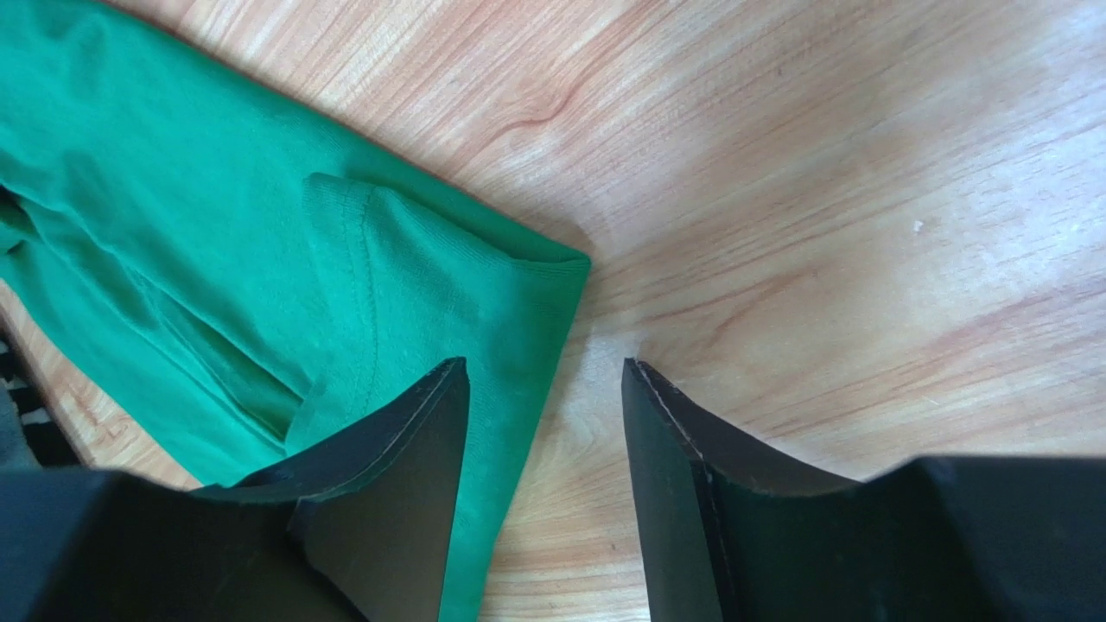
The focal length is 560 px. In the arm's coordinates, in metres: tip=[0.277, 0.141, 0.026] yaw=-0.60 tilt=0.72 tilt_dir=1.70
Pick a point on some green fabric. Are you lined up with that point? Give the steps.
Green fabric: at (251, 269)
Where the gripper would land if lowered straight down: (559, 360)
Error right in the image ≈ -0.135 m
Error up in the image ≈ 0.007 m
Image right, in the arm's axes = (cos(yaw), sin(yaw)) = (cos(-0.60), sin(-0.60)) = (0.825, -0.565)
Image up, in the arm's axes = (-sin(yaw), cos(yaw)) = (0.565, 0.825)
Move = error right × image right + error up × image up = -0.135 × (0.825, -0.565) + 0.007 × (0.565, 0.825) = (-0.107, 0.082) m
New position = tip + move = (0.277, 0.141) + (-0.107, 0.082) = (0.170, 0.223) m
Distance to move = √((-0.107)² + 0.082²) = 0.135 m
Lined up (within 0.02 m)? 0.135 ≥ 0.02, so no
